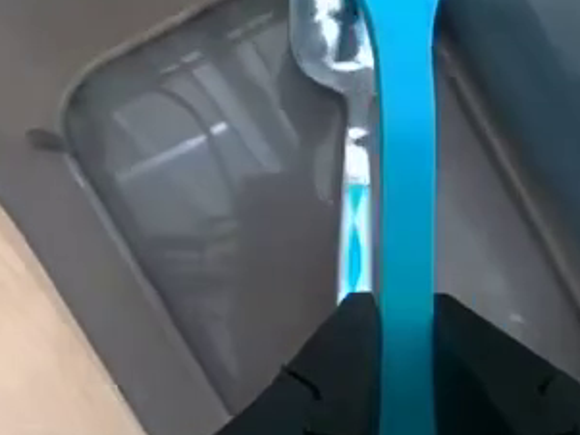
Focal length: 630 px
The depth of the point at (166,178) is 21 centimeters.
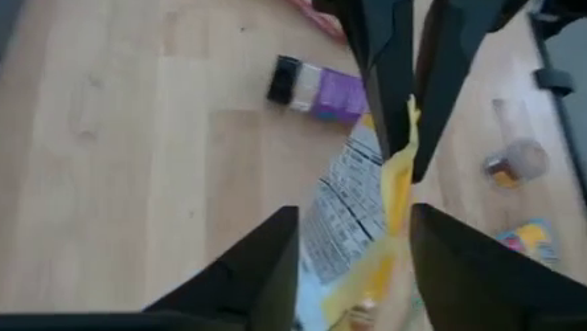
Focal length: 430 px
The depth of the point at (117,220) is 35 centimeters.
